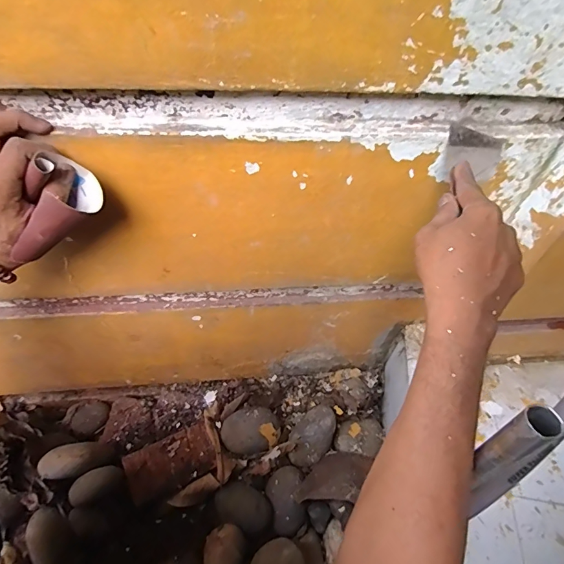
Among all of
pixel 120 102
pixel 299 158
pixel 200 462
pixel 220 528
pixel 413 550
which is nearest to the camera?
pixel 413 550

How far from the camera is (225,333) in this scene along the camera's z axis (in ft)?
2.267

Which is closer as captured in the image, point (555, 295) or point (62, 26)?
point (62, 26)

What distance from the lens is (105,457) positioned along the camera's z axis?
680mm

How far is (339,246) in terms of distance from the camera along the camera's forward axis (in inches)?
21.73

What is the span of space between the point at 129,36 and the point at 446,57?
10.84 inches

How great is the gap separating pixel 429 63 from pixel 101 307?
20.93 inches

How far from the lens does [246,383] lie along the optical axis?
809 millimetres

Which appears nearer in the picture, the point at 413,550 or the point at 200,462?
the point at 413,550

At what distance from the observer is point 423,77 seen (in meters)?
0.378

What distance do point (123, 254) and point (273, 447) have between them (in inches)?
17.04

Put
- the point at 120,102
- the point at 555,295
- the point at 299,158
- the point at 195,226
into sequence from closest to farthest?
the point at 120,102 → the point at 299,158 → the point at 195,226 → the point at 555,295

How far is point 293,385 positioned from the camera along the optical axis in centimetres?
83.5

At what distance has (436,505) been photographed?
27.9 cm

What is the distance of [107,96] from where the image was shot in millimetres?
377

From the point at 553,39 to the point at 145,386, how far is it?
0.825 metres

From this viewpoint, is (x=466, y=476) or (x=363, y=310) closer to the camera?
(x=466, y=476)

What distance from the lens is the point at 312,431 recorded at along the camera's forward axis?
2.422ft

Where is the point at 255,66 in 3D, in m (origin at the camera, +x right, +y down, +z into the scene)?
(-0.024, -0.188, 0.354)

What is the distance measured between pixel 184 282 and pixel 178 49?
0.314 meters

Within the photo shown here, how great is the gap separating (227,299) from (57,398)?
1.529ft

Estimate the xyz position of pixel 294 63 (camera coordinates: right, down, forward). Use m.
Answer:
(0.011, -0.193, 0.356)

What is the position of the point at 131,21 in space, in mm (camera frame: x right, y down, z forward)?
(-118, -205, 317)
